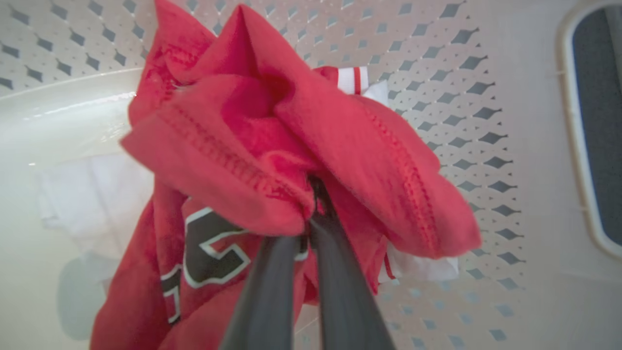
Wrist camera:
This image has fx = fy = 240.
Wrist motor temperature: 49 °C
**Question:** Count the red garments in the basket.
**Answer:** One

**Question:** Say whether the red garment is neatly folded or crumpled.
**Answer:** Crumpled

**Question:** What is the depth value of the spot at column 470, row 74? I need it in m. Format: JSON
**Answer:** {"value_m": 0.100}

**Question:** How far off is the spot at column 93, row 189 from whoever took this picture? I need it in m. Format: JSON
**Answer:** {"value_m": 0.130}

**Question:** What's the 3D distance the spot at column 93, row 189 to the spot at column 425, row 109? I need it in m. Format: JSON
**Answer:** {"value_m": 0.187}

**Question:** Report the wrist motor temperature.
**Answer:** 49 °C

**Question:** distance from camera to the spot at column 83, row 299? I need it in m. Format: JSON
**Answer:** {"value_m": 0.126}

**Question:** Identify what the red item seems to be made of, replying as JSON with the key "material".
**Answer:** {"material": "fabric"}

